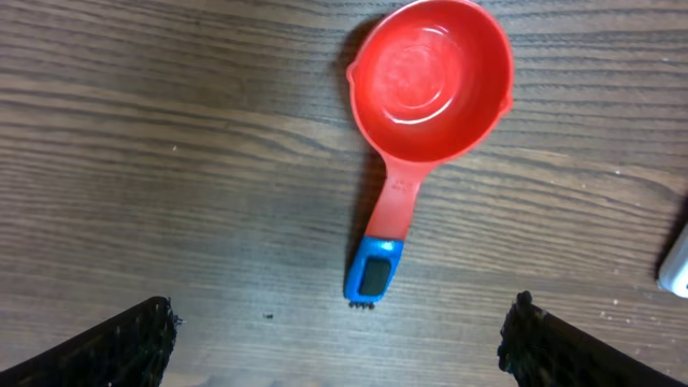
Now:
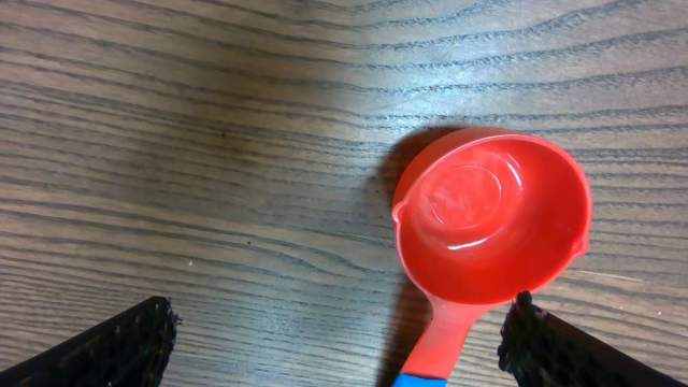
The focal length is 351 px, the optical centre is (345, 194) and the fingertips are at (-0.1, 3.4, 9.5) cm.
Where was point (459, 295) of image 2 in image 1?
[411, 155]
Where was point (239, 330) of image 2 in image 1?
[221, 212]
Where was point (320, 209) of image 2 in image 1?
[289, 93]
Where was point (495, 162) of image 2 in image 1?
[438, 42]
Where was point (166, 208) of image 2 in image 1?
[149, 95]
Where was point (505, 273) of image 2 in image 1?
[450, 137]
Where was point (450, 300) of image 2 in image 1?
[404, 159]
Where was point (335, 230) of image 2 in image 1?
[303, 113]
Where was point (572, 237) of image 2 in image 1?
[500, 96]
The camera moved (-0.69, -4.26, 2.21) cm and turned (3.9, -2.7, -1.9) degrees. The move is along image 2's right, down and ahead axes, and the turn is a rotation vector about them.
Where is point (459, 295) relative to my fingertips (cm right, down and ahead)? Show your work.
In image 1: (411, 155)
Lens distortion: small
Corrected for the turn = (411, 155) rotated by (-3.9, 2.7, 1.9) degrees = (429, 181)
Parallax in y = 181 - 295 = -114 px
Pixels from centre = 181 - 194 = -13 px
Depth = (focal length * move down - pixels from centre * move ahead) / parallax = (351 * (-4.26) - (-13) * 2.21) / (-114) = (-1495.26 - (-28.73)) / (-114) = -1466.53 / (-114) = 12.9 cm
Right of the camera = (x - centre x) * depth / focal length = (459 - 345) * 12.9 / 351 = 4.2 cm
Down from the camera = (y - centre y) * depth / focal length = (295 - 194) * 12.9 / 351 = 3.7 cm
Offset = (right, down, depth) - fingertips = (4.2, 3.7, 12.9) - (-0.1, 3.4, 9.5) = (4.3, 0.3, 3.4) cm
Between the fingers? no
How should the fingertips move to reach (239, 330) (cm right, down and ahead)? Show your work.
In image 1: (221, 212)
Lens distortion: small
Corrected for the turn = (221, 212) rotated by (-3.9, 2.7, 1.9) degrees = (238, 232)
Parallax in y = 232 - 330 = -98 px
Pixels from centre = 232 - 194 = 38 px
Depth = (focal length * move down - pixels from centre * move ahead) / parallax = (351 * (-4.26) - 38 * 2.21) / (-98) = (-1495.26 - 83.98) / (-98) = -1579.24 / (-98) = 16.1 cm
Right of the camera = (x - centre x) * depth / focal length = (239 - 345) * 16.1 / 351 = -4.9 cm
Down from the camera = (y - centre y) * depth / focal length = (330 - 194) * 16.1 / 351 = 6.2 cm
Offset = (right, down, depth) - fingertips = (-4.9, 6.2, 16.1) - (-0.1, 3.4, 9.5) = (-4.8, 2.8, 6.6) cm
Between the fingers? no
